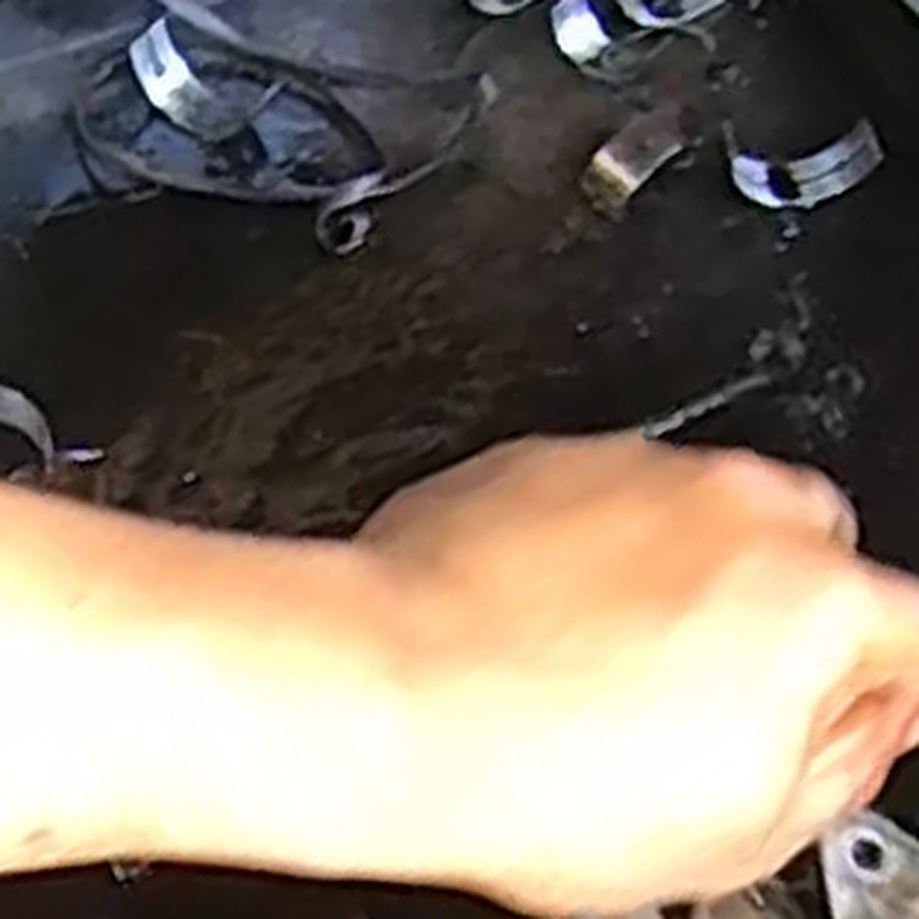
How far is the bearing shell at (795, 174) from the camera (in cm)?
80.4
